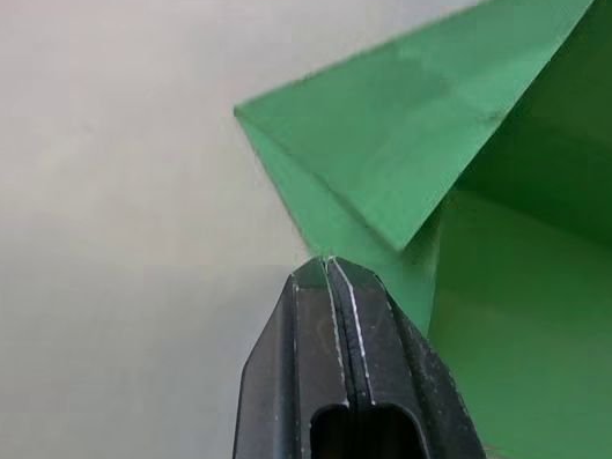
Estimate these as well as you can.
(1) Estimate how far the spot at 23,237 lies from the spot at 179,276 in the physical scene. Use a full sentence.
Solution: The segment joining the spot at 179,276 and the spot at 23,237 has a length of 3.6 centimetres.
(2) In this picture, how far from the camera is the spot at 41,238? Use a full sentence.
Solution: The range from the camera to the spot at 41,238 is 9.9 centimetres.
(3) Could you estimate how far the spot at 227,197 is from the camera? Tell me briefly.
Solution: The spot at 227,197 sits 11.3 centimetres from the camera.
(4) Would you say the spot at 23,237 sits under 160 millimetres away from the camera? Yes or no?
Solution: yes
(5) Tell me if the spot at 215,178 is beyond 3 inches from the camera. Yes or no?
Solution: yes
